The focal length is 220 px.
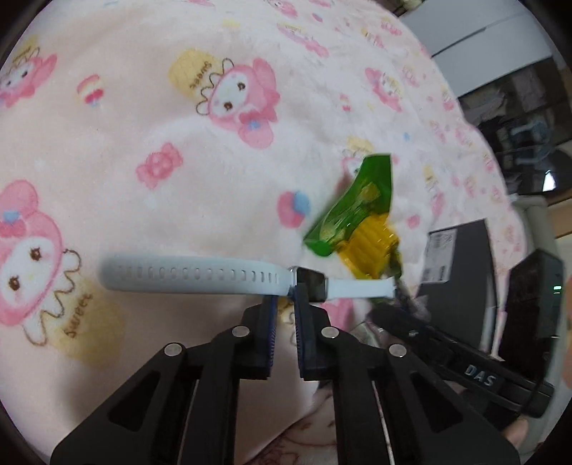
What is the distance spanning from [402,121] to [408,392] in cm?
36.7

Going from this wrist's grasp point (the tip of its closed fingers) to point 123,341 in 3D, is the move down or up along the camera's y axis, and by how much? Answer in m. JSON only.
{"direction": "down", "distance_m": 0.020}

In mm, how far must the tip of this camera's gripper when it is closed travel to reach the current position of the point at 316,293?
24

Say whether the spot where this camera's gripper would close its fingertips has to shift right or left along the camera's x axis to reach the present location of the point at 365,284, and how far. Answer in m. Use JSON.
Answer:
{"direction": "right", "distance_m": 0.071}

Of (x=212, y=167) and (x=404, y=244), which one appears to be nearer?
(x=212, y=167)

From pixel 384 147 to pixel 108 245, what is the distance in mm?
303

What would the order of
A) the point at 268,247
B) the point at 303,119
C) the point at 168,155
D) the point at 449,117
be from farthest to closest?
1. the point at 449,117
2. the point at 303,119
3. the point at 268,247
4. the point at 168,155

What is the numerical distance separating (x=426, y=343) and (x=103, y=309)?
0.183 metres

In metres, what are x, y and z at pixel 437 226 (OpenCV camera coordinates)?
(0.269, -0.012, 0.318)

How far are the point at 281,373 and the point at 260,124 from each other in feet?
0.592

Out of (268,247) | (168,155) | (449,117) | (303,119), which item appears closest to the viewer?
(168,155)

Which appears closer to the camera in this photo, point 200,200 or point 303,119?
point 200,200

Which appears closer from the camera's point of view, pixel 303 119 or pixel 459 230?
pixel 303 119

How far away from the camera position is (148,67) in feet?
0.323

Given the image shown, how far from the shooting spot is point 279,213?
15.1cm

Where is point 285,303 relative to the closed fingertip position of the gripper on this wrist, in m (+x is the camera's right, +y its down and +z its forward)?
(0.001, 0.011, 0.009)

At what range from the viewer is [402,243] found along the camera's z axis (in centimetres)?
23.5

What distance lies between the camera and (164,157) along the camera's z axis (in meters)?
0.114

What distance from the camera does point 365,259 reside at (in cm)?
18.8

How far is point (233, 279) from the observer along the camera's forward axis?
0.353 feet

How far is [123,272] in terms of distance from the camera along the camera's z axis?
88 mm

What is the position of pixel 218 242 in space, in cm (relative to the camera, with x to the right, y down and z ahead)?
(-3.9, 0.5, 12.6)

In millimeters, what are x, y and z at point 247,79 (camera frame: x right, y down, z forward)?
(-30, -125, 145)

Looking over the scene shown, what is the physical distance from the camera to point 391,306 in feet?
0.481

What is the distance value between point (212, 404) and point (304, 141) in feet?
0.624

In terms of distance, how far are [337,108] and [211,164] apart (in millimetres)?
165

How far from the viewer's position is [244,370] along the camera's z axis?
0.065 meters
